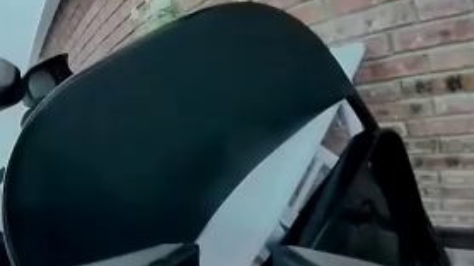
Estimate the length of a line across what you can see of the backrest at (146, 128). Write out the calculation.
True span ≈ 17.9 cm
Endpoints: (90, 66), (217, 207)
Span in pixels = √((217 − 90)² + (207 − 66)²) = 190 px
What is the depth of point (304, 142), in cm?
31.0
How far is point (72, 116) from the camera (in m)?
0.19
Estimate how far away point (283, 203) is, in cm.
24.5
